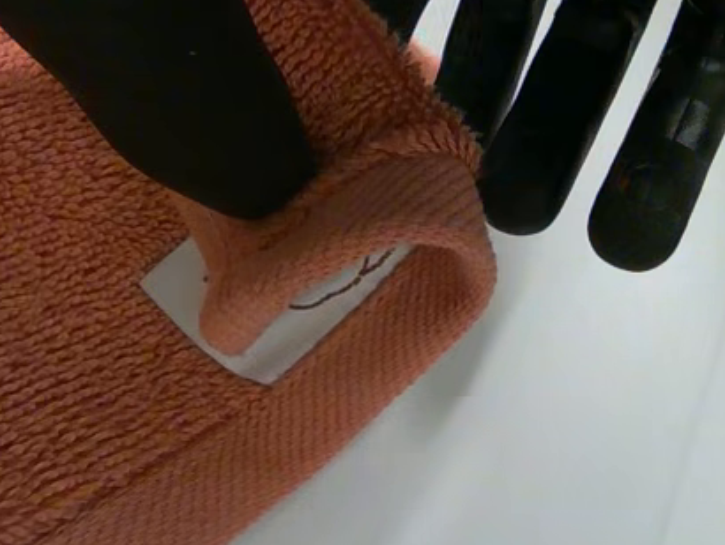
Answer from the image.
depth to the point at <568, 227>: 9.5 inches
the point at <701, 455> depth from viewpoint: 9.0 inches
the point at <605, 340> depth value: 8.8 inches
